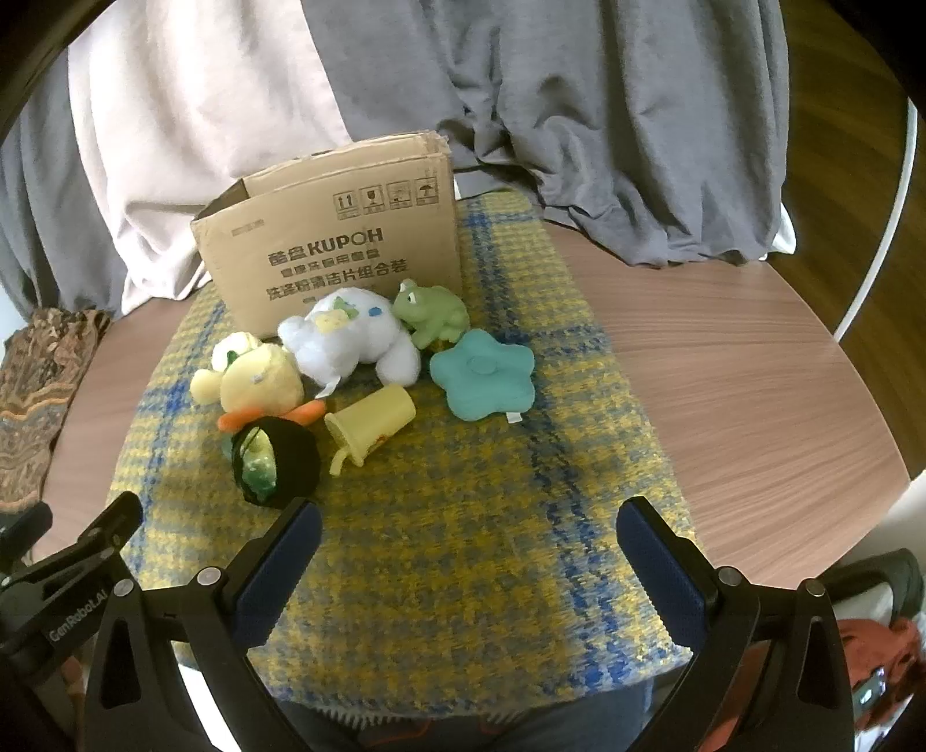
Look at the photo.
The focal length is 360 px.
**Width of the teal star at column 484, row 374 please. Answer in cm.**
7.5

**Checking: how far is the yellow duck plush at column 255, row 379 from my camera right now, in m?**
0.215

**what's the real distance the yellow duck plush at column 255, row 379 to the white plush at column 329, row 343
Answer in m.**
0.061

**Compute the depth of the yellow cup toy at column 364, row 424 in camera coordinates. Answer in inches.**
8.9

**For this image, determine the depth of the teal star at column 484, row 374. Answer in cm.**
25.4

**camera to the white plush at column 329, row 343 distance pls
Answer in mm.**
244

